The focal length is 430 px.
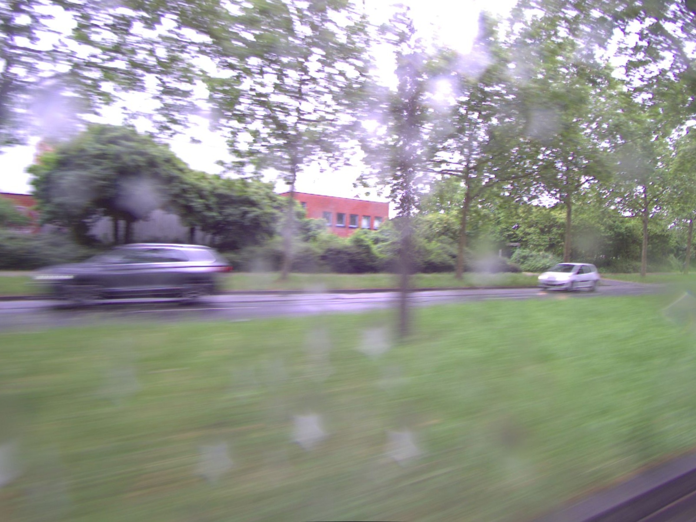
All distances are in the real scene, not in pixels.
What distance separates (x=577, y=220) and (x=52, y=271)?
43.6m

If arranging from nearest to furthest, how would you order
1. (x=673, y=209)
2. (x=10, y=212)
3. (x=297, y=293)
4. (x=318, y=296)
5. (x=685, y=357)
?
(x=685, y=357) < (x=318, y=296) < (x=297, y=293) < (x=10, y=212) < (x=673, y=209)

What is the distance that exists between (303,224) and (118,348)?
87.0 ft

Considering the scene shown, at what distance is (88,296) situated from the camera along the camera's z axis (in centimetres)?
1094

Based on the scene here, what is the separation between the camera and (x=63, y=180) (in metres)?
20.9

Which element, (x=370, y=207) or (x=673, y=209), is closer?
(x=370, y=207)

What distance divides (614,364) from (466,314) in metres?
3.42

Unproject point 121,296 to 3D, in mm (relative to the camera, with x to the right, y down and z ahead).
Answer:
(-5768, 872, 11028)

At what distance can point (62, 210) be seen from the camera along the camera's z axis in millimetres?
21780

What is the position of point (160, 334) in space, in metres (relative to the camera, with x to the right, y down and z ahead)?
(-2.83, 1.08, 6.54)

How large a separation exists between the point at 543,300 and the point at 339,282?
10628 mm

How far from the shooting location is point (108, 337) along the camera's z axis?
6.32m

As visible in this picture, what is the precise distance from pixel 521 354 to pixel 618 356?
1.08 meters

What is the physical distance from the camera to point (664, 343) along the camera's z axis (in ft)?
18.2

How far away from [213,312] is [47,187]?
17.1 metres

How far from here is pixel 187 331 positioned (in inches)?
269

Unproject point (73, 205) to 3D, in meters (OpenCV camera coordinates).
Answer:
(-12.91, -2.49, 20.50)

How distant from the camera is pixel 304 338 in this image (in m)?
6.06

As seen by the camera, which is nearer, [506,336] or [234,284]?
[506,336]

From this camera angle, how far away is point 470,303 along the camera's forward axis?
8592mm

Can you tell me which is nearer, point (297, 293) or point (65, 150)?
point (297, 293)

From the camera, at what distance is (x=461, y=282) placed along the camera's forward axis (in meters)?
21.6

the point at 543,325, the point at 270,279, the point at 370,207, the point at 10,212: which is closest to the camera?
the point at 543,325
